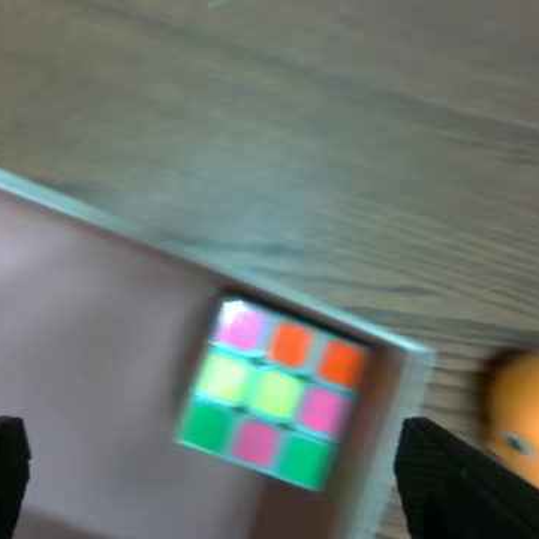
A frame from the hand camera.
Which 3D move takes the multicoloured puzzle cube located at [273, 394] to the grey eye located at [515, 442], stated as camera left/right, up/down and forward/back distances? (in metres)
0.112 meters to the right, then 0.031 meters down, then 0.034 meters forward.
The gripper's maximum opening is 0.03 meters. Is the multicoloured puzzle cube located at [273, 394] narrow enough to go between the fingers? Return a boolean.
False
